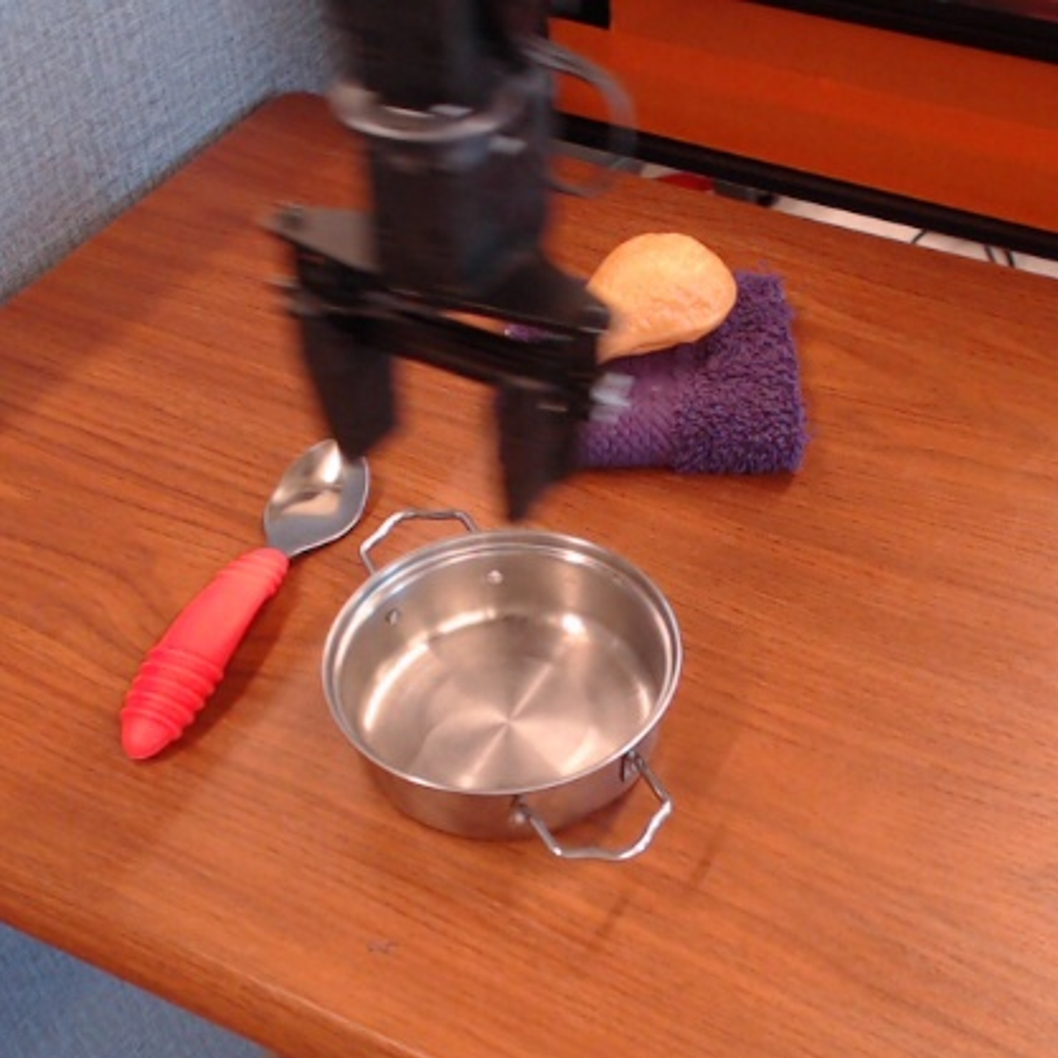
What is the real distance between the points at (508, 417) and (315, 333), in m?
0.059
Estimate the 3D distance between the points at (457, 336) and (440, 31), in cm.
8.3
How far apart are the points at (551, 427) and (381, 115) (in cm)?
8.4
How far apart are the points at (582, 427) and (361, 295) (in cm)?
6.8
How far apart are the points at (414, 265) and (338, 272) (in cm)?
3.6
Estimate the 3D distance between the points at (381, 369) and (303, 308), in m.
0.034
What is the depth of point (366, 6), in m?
0.333
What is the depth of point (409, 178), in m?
0.358
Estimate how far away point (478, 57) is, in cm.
34.4
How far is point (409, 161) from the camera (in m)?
0.355
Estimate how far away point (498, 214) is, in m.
0.376
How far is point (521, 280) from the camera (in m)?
0.381
